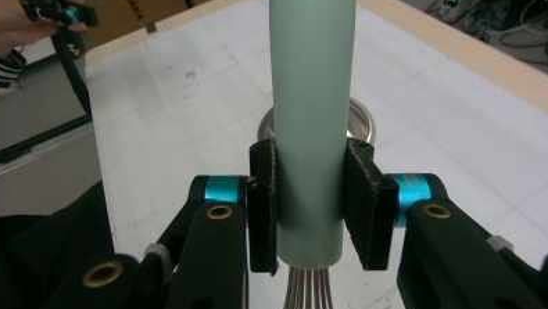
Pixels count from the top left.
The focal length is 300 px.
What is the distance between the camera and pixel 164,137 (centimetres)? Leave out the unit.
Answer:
42.2
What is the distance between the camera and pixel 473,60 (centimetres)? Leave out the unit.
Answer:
41.2
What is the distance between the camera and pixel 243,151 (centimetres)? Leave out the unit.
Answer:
38.2
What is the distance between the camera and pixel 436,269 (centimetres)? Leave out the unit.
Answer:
5.5
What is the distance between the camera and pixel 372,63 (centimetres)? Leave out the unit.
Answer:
44.4
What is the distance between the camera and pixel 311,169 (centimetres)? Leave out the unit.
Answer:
8.3
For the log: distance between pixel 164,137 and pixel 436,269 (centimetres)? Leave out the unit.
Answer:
41.2
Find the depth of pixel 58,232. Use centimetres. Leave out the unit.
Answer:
45.8
